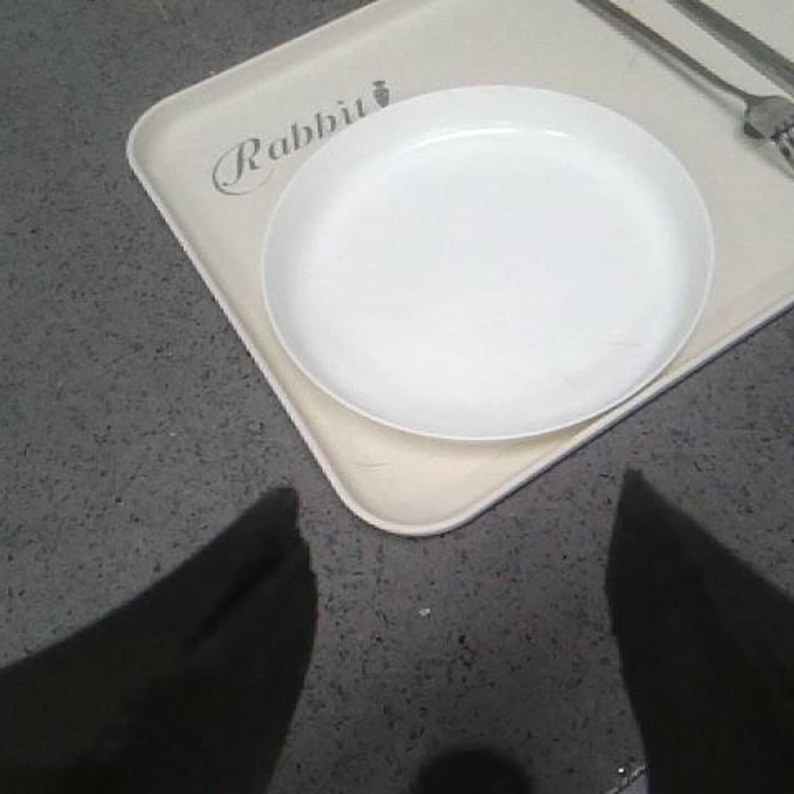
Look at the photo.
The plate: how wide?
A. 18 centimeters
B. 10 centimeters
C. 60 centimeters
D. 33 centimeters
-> A.
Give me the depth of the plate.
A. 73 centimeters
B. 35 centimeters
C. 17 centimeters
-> B.
